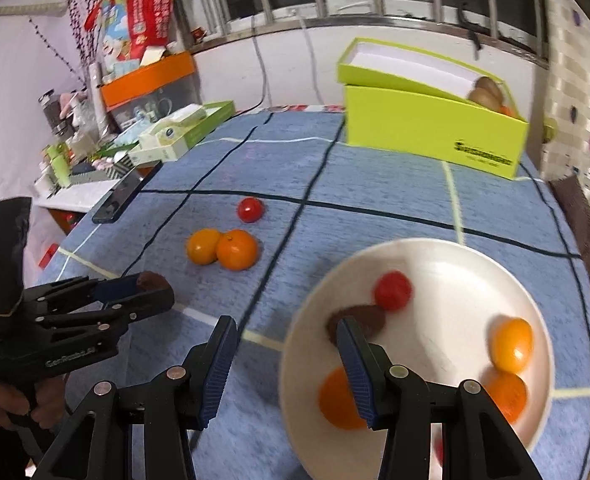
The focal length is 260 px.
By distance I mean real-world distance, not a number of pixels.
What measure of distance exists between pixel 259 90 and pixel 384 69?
1.361 feet

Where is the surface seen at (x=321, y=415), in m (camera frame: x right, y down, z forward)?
(0.017, 0.103, 0.127)

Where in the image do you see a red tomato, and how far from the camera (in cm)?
[393,290], 16.2 cm

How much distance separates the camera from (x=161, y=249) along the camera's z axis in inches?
10.26

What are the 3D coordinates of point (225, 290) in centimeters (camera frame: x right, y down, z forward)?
(-5.9, 4.3, 21.1)

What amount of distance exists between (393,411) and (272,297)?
0.147 m

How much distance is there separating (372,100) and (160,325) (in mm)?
360

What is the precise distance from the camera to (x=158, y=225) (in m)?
0.294

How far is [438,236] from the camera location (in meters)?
0.220

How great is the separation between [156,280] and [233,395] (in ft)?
0.351

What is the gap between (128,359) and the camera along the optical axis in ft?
0.560

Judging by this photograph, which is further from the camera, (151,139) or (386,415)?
(151,139)

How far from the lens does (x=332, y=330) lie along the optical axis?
6.52 inches

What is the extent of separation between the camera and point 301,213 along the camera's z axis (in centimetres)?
26.7

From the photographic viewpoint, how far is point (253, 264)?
228mm

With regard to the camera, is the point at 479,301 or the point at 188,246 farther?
the point at 188,246

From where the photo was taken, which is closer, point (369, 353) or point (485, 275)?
point (369, 353)

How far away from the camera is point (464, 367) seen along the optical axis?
13.2 cm
